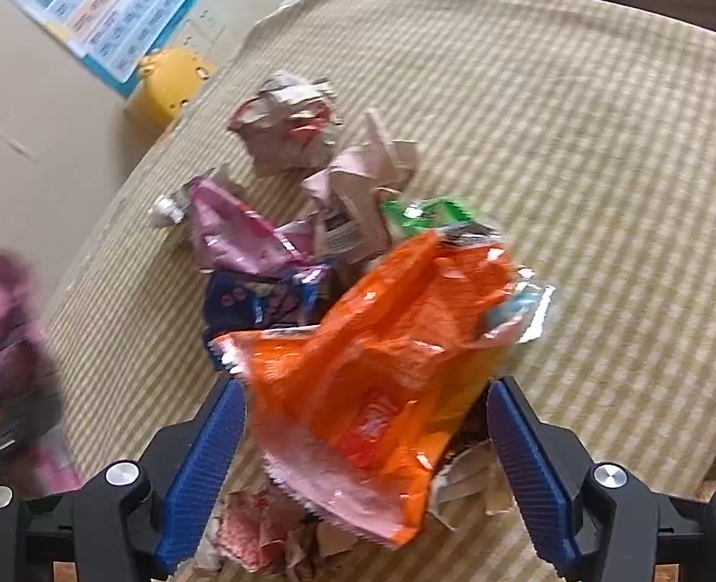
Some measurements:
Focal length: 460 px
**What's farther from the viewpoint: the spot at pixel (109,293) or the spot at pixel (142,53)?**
spot at pixel (142,53)

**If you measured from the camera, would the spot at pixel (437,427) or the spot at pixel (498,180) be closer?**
spot at pixel (437,427)

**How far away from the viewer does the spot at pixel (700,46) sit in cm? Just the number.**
20.1

